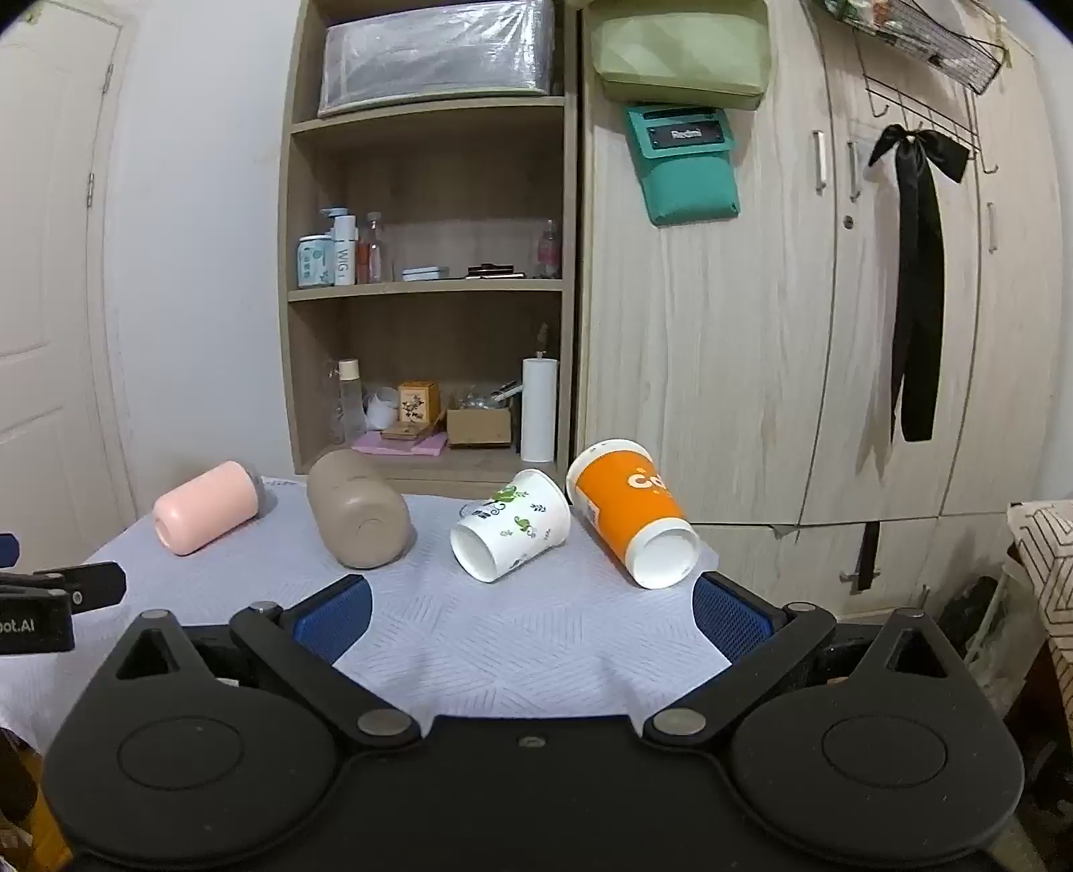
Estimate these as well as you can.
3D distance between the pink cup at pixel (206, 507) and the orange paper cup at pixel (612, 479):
14.7 inches.
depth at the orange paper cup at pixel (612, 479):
16.7 inches.
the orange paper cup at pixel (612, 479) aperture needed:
2.6 inches.
